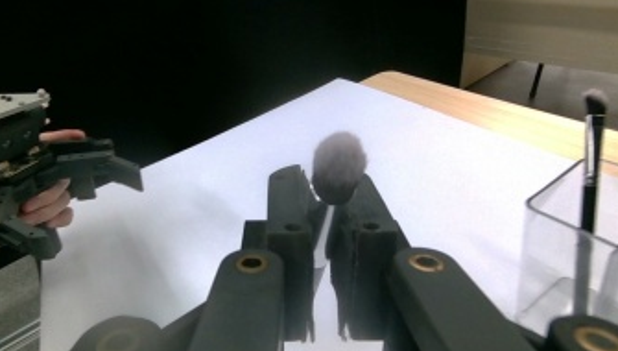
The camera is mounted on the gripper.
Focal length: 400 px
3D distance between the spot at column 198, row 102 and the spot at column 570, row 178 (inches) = 41.7
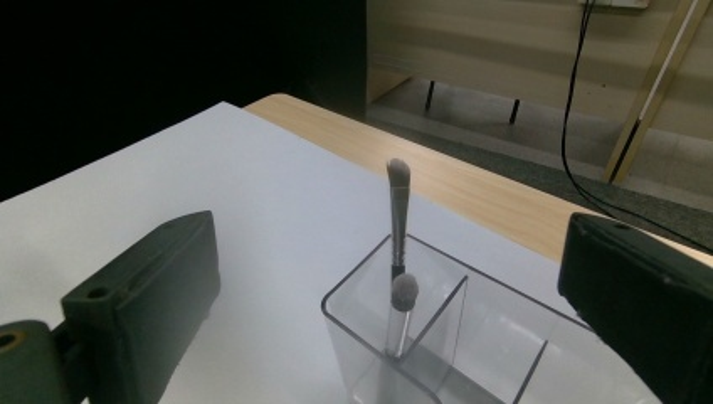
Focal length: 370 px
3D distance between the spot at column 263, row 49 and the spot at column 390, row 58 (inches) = 28.7
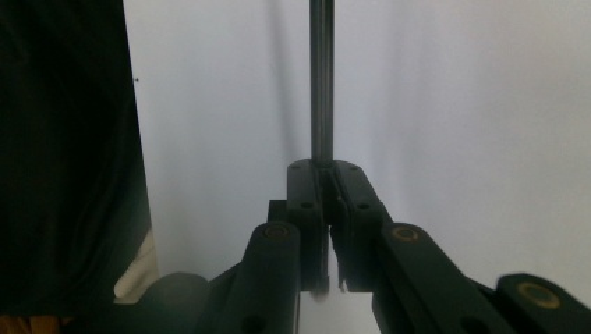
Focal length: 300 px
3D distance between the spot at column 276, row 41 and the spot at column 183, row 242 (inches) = 5.0
